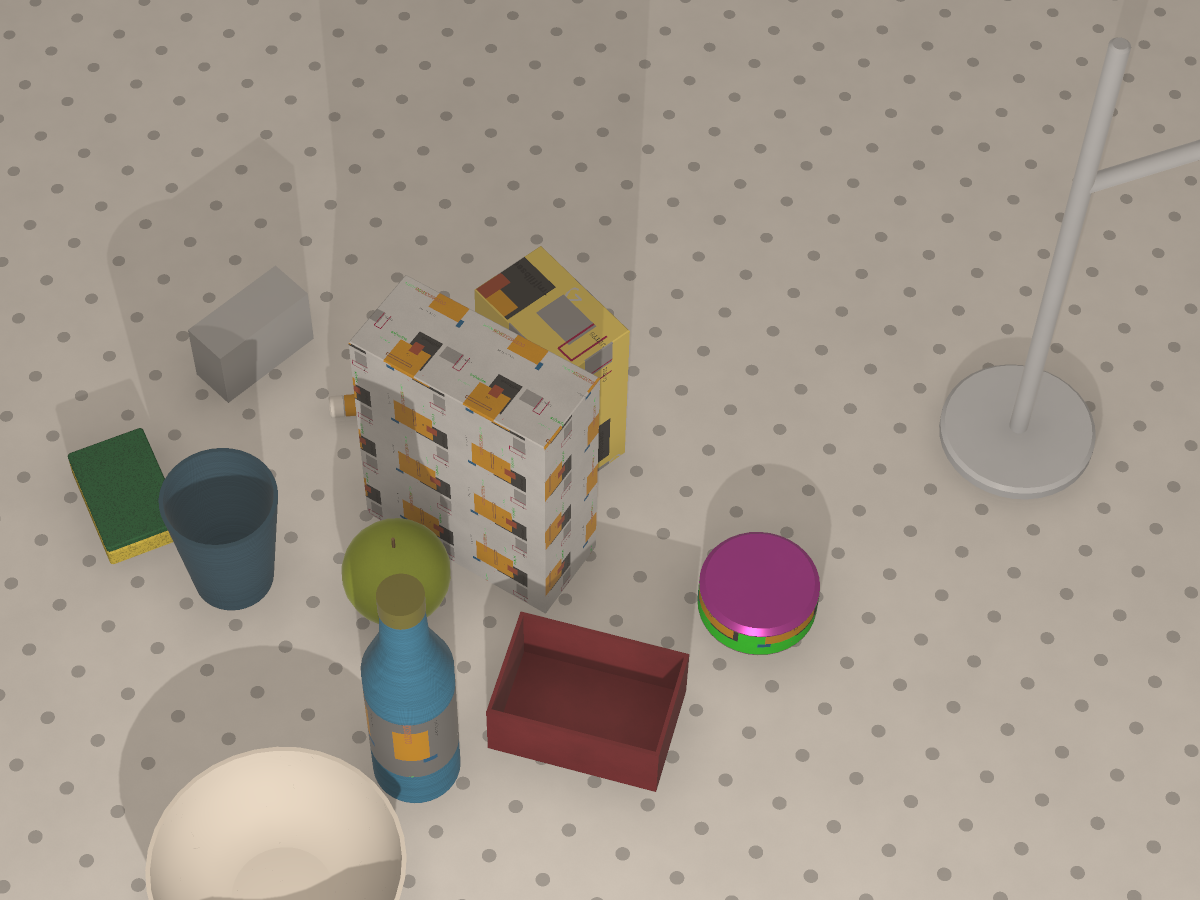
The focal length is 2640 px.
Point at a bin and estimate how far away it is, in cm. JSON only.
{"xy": [587, 701], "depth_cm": 183.1}
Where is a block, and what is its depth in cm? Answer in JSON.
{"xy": [251, 333], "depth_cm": 193.1}
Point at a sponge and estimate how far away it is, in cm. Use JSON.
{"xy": [122, 494], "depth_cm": 189.2}
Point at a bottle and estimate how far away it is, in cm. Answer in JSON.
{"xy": [410, 697], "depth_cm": 166.9}
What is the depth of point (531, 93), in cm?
213.5
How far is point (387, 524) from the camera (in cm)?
183.4
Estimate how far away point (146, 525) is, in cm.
187.9
